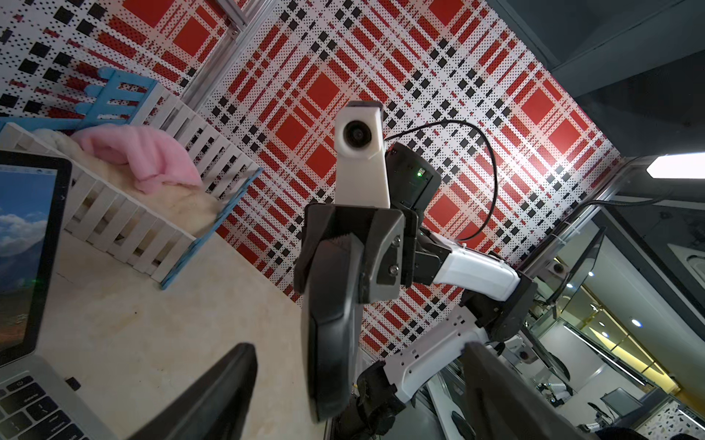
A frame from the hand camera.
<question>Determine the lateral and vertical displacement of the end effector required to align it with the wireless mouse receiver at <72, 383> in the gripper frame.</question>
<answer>It's 309 mm to the left and 185 mm down in the gripper's frame.</answer>
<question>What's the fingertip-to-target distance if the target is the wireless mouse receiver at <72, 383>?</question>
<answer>Close to 374 mm.</answer>
